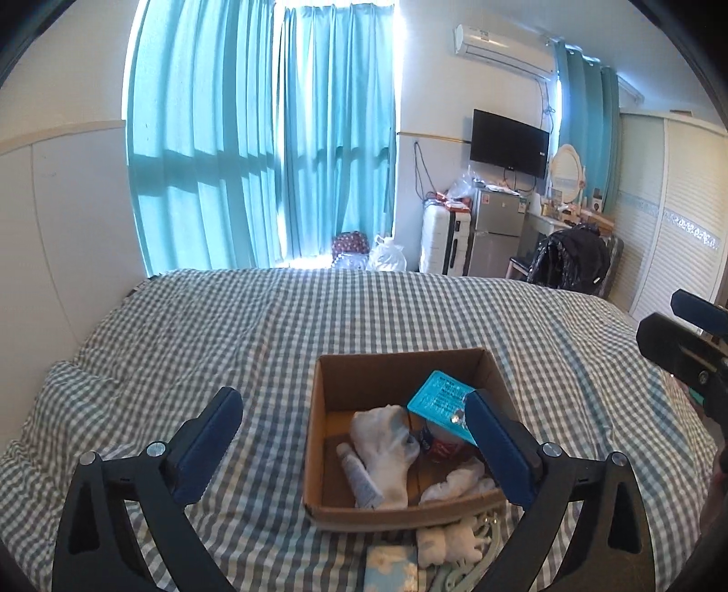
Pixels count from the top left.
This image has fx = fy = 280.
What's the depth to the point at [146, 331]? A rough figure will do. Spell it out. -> forty-eight centimetres
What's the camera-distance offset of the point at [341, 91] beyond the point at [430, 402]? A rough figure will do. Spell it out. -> one hundred forty-two centimetres
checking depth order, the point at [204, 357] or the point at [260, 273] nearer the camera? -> the point at [204, 357]
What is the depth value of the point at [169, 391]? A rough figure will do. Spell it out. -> thirty-eight centimetres
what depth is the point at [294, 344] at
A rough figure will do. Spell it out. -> forty-eight centimetres
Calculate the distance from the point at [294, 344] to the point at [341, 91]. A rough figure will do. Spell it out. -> two hundred seventeen centimetres
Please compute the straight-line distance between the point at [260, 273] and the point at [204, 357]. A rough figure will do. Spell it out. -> thirty centimetres
